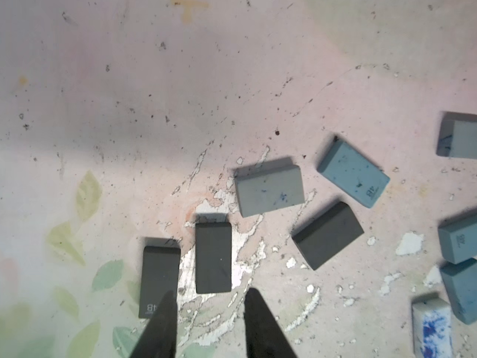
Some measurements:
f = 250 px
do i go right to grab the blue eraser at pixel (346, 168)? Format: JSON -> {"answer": true}
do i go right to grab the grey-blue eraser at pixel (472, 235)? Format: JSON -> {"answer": true}
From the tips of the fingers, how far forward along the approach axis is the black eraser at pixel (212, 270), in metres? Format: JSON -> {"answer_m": 0.054}
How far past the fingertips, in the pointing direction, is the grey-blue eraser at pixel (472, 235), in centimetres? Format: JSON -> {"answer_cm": 7.6}
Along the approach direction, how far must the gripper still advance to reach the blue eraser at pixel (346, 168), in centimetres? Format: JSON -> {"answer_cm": 8.3}
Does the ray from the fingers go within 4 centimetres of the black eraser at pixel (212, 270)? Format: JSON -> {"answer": false}
